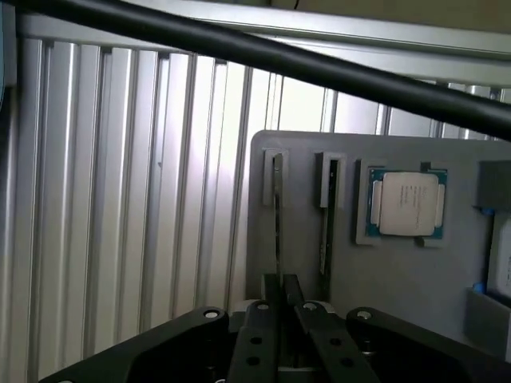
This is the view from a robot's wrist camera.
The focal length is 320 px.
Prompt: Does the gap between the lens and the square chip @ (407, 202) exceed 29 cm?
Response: no

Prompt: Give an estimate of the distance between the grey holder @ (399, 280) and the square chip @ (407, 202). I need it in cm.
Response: 5.8 cm

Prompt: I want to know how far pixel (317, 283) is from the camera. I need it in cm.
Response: 22.2 cm

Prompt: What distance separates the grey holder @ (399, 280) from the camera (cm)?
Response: 22.3 cm

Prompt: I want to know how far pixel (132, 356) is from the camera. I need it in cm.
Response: 7.9 cm

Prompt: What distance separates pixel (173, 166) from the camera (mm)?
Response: 224 mm

